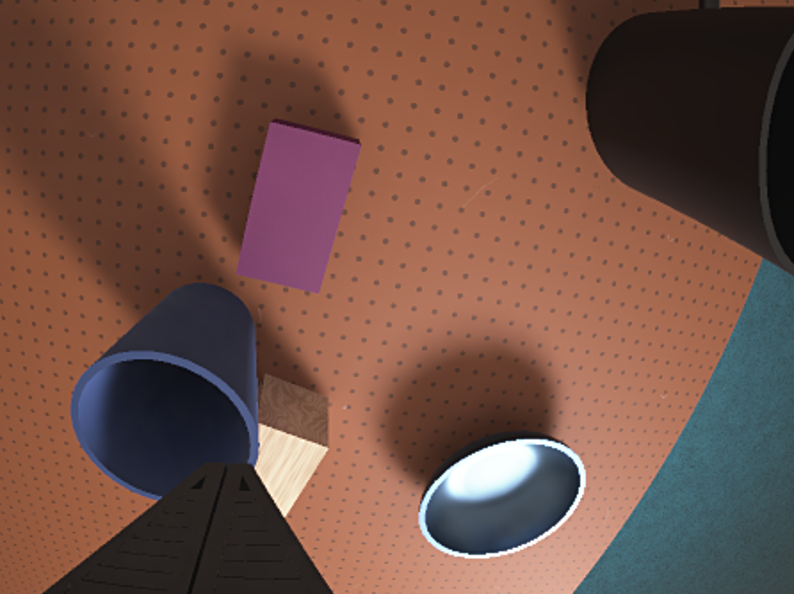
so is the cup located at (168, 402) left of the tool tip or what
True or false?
true

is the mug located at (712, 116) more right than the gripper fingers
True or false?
true

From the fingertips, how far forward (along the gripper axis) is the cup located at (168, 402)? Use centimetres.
About 10.3 cm, forward only.

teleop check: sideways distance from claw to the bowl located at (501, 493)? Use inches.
Probably 4.7 in right.

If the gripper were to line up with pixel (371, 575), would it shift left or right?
For pixel (371, 575), it's right.

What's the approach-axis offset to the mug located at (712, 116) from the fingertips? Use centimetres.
Close to 4.6 cm.

